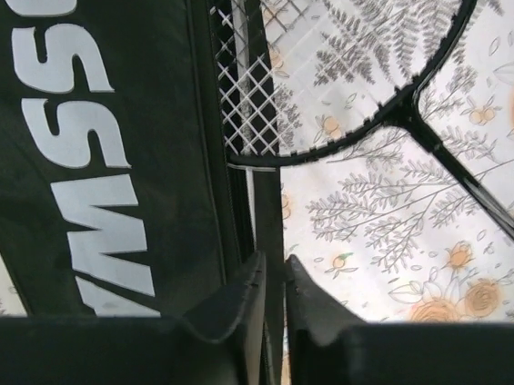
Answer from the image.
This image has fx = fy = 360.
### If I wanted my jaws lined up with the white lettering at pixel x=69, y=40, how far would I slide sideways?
left: 10.4 cm

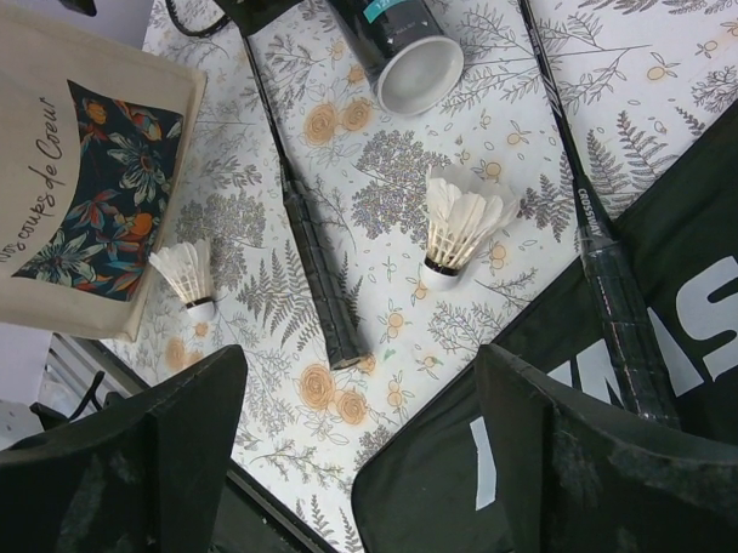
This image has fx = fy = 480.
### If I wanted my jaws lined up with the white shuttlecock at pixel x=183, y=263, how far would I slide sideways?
left: 17.6 cm

